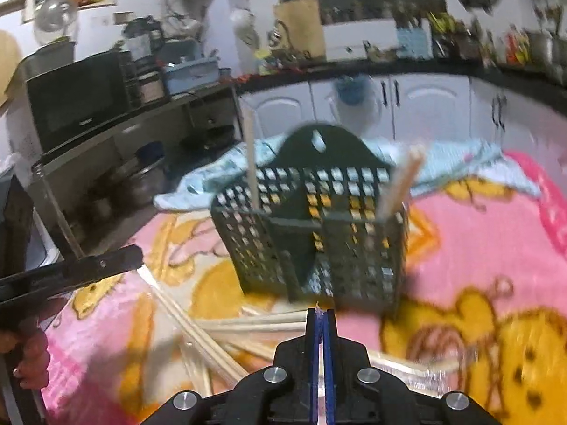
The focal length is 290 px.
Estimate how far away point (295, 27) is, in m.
1.511
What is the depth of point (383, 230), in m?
0.202
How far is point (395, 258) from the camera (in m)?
0.215
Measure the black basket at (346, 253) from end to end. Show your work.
Real size ≈ 17.2 cm
Edge pixels: (299, 299), (324, 124)
Apparent size = √((324 − 299)² + (299 − 124)²) = 177 px
